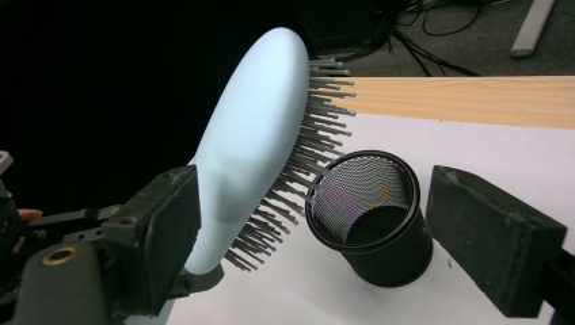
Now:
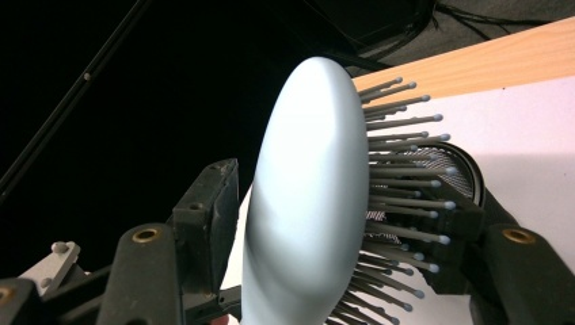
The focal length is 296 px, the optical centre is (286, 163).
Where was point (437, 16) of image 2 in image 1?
[392, 41]
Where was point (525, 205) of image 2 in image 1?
hidden
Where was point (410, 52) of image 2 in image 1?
[362, 66]
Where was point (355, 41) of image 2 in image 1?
[317, 41]
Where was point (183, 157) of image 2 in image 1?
[115, 114]
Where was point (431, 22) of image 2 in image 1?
[387, 44]
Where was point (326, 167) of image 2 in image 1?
moved
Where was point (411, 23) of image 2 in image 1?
[369, 40]
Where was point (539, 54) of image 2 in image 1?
[470, 100]
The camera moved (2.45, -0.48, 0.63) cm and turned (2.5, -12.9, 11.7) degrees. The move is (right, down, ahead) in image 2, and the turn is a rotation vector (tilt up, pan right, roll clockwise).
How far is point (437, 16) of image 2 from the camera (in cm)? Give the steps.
Same point in image 1: (392, 41)
Lens distortion: small
Without the rotation = (392, 41) rotated by (-2.5, 12.9, -11.7) degrees = (442, 17)
Parallax in x = 442 - 437 = 5 px, too small to triangulate
Depth: about 144.4 cm
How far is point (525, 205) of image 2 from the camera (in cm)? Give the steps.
Same point in image 1: hidden, so can't triangulate
Depth: about 23.4 cm
